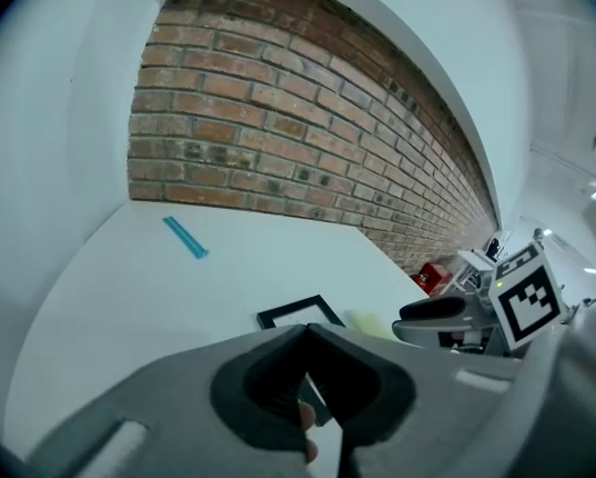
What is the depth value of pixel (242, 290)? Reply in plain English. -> Looking through the camera, pixel (242, 290) is about 250 millimetres away.
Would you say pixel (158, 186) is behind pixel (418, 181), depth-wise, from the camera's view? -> No.
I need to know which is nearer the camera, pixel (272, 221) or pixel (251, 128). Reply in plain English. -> Of pixel (272, 221) and pixel (251, 128), the lower depth value goes to pixel (251, 128).
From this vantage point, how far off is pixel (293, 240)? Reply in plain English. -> The z-distance from the camera to pixel (293, 240) is 436 millimetres.
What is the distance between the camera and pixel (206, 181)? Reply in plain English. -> From the lens, pixel (206, 181) is about 423 millimetres away.
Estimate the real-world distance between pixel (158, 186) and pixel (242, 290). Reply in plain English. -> The distance separating pixel (158, 186) and pixel (242, 290) is roughly 392 millimetres.
